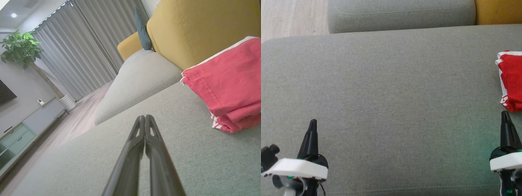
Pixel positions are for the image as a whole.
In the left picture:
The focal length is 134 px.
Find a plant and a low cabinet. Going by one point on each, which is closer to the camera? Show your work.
Plant: at (20, 46), depth ≈ 261.8 cm
Low cabinet: at (15, 131), depth ≈ 193.0 cm
Comparison: 193.0 < 261.8
Closer to the camera: low cabinet
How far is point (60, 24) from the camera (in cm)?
323.9
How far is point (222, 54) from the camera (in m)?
0.246
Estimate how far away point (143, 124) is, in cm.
9.2
